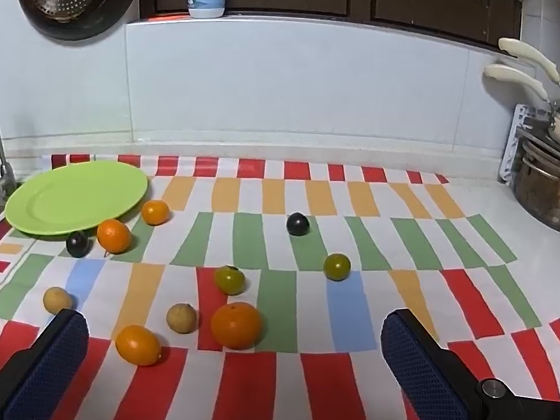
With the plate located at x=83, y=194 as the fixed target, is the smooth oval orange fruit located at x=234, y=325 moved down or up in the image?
up
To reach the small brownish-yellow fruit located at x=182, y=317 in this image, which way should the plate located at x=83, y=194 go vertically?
down
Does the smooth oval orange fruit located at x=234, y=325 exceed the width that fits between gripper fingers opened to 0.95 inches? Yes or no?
yes
